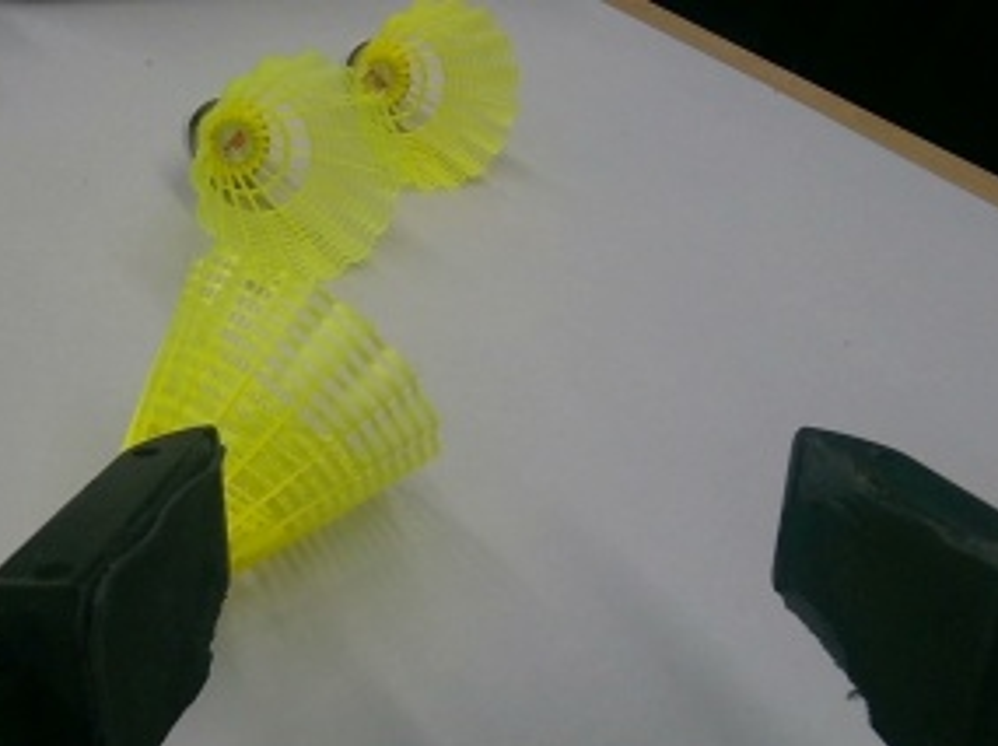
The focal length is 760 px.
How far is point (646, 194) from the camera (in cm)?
30.6
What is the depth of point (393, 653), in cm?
15.6
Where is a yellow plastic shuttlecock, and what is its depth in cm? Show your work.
Pixel: (281, 369)
Edge pixels: (180, 301), (356, 506)
Size in pixels = sqrt((356 - 180)^2 + (506 - 301)^2) = 270 px
Real size ≈ 5.3 cm
Distance = focal length * real size / size in pixels = 760 * 5.3 / 270 = 14.9 cm
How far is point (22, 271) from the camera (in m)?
0.218
